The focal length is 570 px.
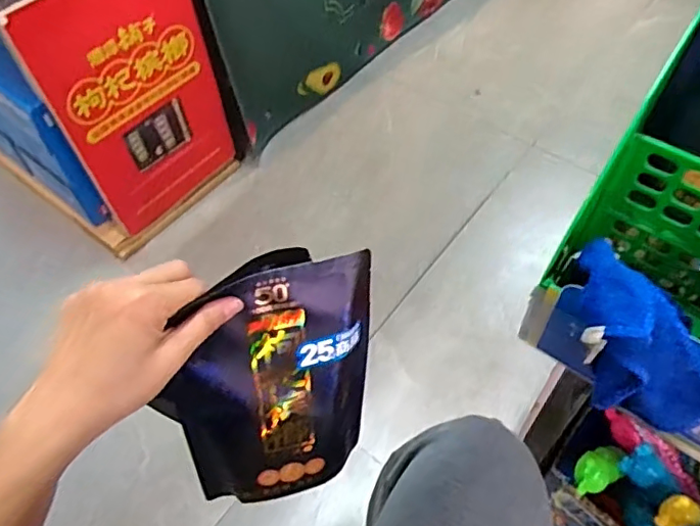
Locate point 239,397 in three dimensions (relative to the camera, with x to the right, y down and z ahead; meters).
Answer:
(-0.084, 0.102, 0.444)

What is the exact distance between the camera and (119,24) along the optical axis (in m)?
0.893

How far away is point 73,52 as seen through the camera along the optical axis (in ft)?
2.784

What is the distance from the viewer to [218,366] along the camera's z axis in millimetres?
422

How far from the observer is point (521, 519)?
44.4 cm

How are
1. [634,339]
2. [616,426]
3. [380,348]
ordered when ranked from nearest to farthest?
1. [634,339]
2. [616,426]
3. [380,348]

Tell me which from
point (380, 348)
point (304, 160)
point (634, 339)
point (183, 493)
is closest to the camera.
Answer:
point (634, 339)

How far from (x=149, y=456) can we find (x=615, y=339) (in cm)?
80.5

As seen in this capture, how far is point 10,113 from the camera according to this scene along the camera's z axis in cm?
105.4

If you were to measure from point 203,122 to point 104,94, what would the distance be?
0.240 m

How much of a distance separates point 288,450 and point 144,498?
547mm

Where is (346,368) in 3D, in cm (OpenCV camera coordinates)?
(-0.2, 8.4, 46.6)

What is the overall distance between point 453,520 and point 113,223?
0.923 metres

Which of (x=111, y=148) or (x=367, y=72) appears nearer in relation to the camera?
(x=111, y=148)

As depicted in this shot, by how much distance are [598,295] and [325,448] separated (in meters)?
0.268

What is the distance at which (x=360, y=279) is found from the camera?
0.432 meters

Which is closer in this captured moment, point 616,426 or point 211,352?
point 211,352

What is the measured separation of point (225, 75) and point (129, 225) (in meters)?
0.347

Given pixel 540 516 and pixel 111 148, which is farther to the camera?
pixel 111 148

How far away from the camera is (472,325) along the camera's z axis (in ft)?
3.668

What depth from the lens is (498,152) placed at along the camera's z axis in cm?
129.7

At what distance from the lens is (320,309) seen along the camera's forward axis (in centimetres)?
42.6

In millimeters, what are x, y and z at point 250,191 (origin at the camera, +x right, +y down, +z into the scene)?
(-217, -159, 1257)
